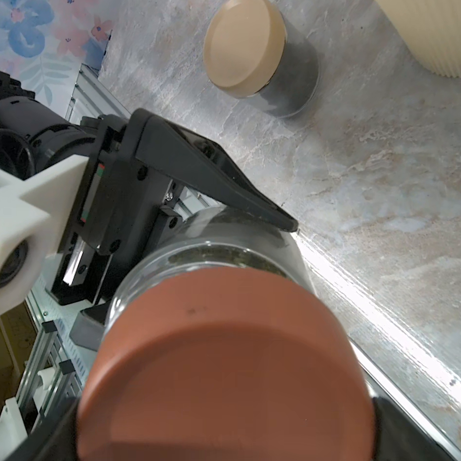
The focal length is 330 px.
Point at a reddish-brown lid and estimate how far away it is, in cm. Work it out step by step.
Location: (225, 413)
Opposite edges: (83, 394), (368, 394)
Size in the image = 368 - 83 = 285 px
Physical size ≈ 6.9 cm
Depth = focal length * physical size / size in the image = 330 * 6.9 / 285 = 8.0 cm
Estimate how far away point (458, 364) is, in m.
0.293
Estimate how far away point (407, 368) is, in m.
0.319
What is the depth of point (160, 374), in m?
0.078
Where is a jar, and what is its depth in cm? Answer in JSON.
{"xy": [261, 60], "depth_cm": 29.0}
